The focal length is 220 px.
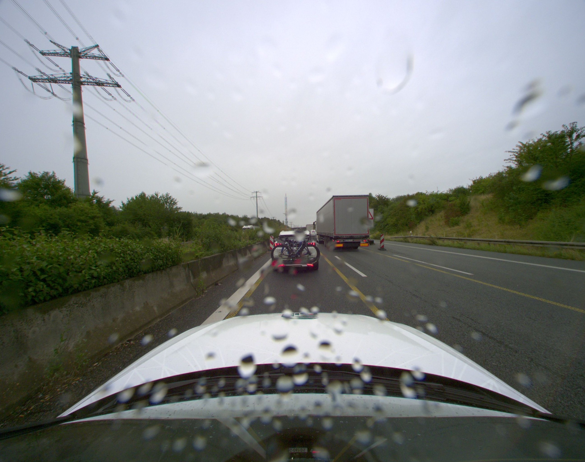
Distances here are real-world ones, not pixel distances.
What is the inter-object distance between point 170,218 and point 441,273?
4173 cm

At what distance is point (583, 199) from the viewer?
46.2 feet

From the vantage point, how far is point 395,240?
28817 millimetres

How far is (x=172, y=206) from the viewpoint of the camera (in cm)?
4128

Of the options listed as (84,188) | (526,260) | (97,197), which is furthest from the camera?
(84,188)

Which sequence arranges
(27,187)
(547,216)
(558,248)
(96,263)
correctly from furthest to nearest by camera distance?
(27,187), (547,216), (558,248), (96,263)

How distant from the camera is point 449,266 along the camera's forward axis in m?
8.78

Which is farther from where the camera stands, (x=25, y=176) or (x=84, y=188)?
(x=84, y=188)

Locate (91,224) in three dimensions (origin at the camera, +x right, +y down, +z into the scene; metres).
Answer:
(-22.68, -0.57, 24.24)

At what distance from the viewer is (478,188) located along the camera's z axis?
31.6 m

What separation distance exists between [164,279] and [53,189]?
128 ft

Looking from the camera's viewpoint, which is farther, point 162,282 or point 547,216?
point 547,216

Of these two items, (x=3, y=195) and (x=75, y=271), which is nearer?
(x=75, y=271)

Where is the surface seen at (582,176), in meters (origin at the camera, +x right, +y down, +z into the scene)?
(21.98, -4.04, 16.83)

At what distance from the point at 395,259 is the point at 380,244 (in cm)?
577

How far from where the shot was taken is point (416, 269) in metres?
8.32

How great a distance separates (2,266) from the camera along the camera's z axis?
2056 mm

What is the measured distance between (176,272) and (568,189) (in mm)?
26580

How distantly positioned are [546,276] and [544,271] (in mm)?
1377

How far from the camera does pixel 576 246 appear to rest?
10.3 m

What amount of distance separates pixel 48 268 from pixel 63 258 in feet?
0.66

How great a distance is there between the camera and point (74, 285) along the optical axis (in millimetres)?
2658

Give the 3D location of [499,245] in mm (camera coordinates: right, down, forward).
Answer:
(13684, 1067, 14787)
